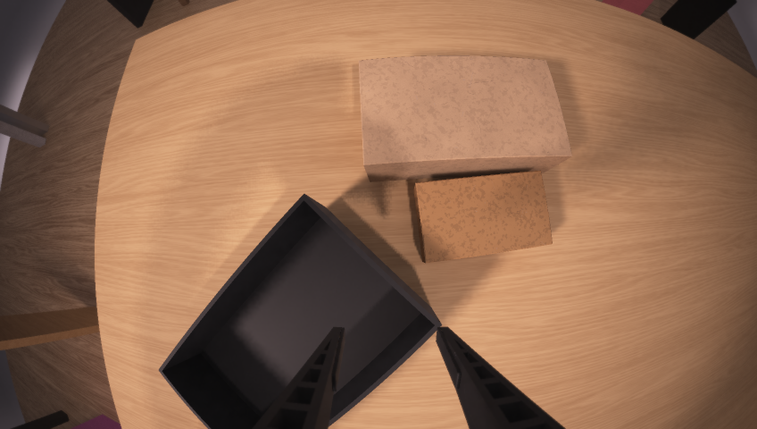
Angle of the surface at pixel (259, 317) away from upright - 90 degrees
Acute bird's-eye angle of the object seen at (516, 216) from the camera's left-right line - 6 degrees
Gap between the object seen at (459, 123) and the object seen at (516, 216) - 0.5 centimeters
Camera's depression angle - 82 degrees
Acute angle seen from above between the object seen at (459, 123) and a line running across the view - 4 degrees
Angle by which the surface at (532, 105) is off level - 0 degrees
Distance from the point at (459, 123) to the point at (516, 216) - 8.7 centimeters
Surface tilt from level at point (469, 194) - 0 degrees
